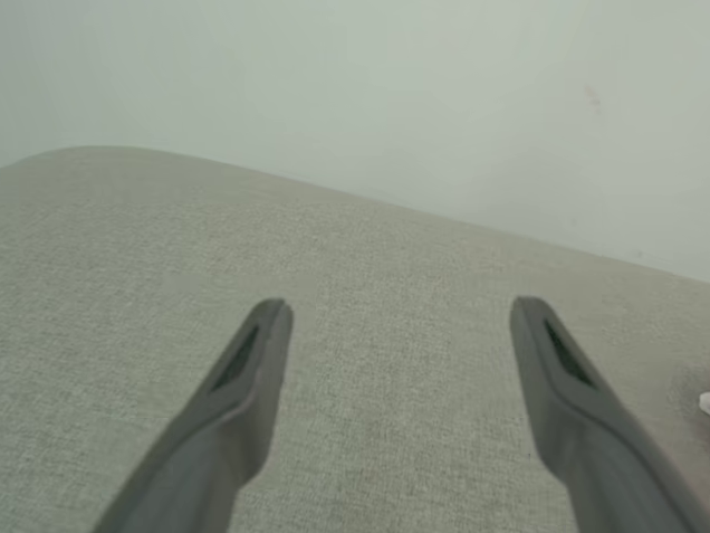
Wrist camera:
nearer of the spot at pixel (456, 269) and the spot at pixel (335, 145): The spot at pixel (456, 269)
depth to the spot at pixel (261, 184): 42.5cm
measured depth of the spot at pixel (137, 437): 21.1cm
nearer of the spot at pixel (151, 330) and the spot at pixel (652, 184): The spot at pixel (151, 330)
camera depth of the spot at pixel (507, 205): 68.0cm
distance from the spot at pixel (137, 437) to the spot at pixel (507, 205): 56.1cm
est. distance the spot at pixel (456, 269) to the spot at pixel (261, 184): 17.0cm
